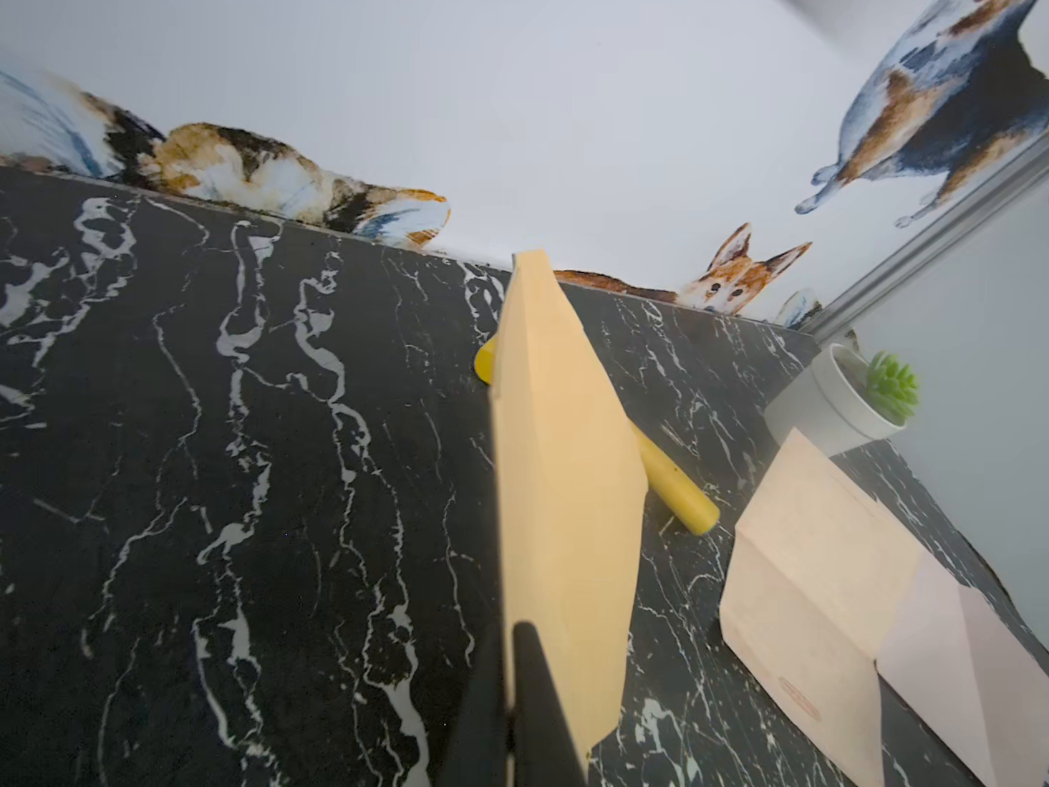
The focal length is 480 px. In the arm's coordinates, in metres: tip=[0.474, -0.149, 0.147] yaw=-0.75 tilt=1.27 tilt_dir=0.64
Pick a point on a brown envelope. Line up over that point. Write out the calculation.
Brown envelope: pixel (843, 601)
Spot straight below the gripper: (337, 748)
Gap right in the image ≈ 0.360 m
Gap up in the image ≈ 0.106 m
Image right, in the arm's axes = (cos(yaw), sin(yaw)) = (cos(-0.75), sin(-0.75)) = (0.732, -0.682)
Image up, in the arm's axes = (-sin(yaw), cos(yaw)) = (0.682, 0.732)
Move = gap right × image right + gap up × image up = 0.360 × (0.732, -0.682) + 0.106 × (0.682, 0.732) = (0.336, -0.168) m
Target = tip + move = (0.474, -0.149) + (0.336, -0.168) = (0.810, -0.317) m
Length of the move = √(0.336² + (-0.168)²) = 0.376 m
Lined up before moving (within 0.02 m)? 0.376 ≥ 0.02, so no
